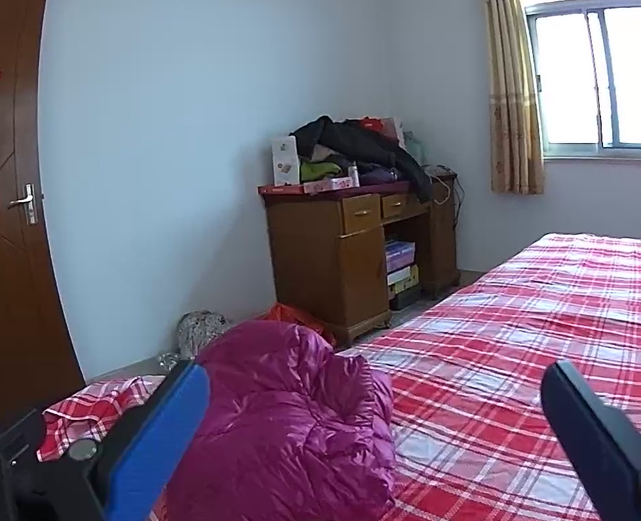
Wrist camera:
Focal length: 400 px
**Question:** Which is the closer of the two, the point at 626,327 or the point at 560,112?
**Answer:** the point at 626,327

**Question:** depth of the point at 580,105
Report lengths in metres.
**Answer:** 1.93m

**Question:** Estimate depth: the point at 423,207. Report lengths in metres.
**Answer:** 2.33m

